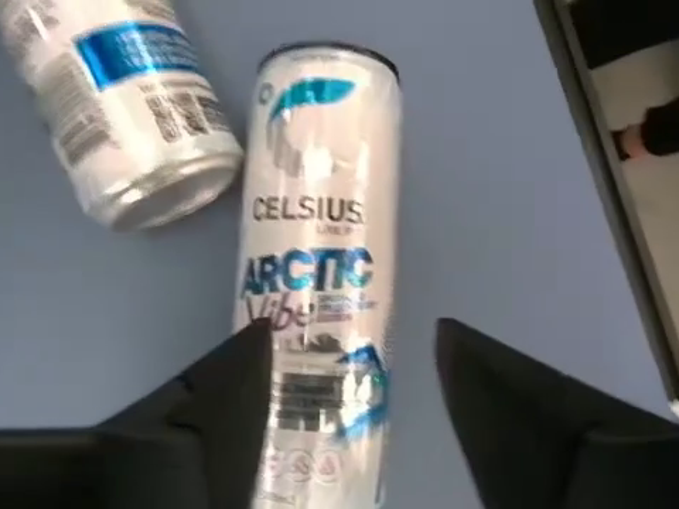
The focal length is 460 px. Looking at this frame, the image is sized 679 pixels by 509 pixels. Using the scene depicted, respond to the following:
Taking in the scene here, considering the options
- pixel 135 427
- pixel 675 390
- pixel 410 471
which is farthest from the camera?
pixel 675 390

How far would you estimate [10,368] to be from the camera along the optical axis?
16.6 cm

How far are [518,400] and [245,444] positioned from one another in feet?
0.149

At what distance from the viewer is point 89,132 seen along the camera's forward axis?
13.6 centimetres

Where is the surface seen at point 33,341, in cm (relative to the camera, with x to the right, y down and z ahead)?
(-11.9, 3.4, 16.9)

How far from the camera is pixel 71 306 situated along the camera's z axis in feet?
0.573

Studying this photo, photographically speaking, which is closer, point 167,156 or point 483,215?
point 167,156

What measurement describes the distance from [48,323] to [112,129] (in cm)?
8.7

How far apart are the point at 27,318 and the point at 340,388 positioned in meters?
0.124

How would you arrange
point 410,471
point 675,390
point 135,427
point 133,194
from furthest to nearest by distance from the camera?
point 675,390 → point 410,471 → point 133,194 → point 135,427

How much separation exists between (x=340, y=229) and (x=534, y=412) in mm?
94

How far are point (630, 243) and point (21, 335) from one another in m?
0.288

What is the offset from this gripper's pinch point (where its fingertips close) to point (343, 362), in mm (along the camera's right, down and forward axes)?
(-3, 16, 41)

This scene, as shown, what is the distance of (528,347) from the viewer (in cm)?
23.3

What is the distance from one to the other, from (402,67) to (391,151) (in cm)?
8.3

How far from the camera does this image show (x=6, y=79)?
174 millimetres

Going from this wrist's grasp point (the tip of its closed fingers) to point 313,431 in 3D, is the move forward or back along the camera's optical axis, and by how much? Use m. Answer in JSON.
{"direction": "forward", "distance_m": 0.035}

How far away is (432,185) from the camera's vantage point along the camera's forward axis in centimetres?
22.6

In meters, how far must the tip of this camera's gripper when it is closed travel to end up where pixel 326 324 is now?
0.040

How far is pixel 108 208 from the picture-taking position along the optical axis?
140mm

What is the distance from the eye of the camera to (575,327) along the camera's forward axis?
24.1 centimetres

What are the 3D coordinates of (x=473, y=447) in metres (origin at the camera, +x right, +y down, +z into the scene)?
(0.025, 0.036, 0.087)

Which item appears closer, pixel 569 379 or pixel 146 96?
pixel 569 379

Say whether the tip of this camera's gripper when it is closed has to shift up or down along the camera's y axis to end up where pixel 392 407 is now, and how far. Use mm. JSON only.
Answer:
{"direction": "down", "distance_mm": 50}

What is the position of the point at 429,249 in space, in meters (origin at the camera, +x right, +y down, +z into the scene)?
(0.043, -0.002, 0.223)

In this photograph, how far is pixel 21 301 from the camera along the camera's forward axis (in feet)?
0.556
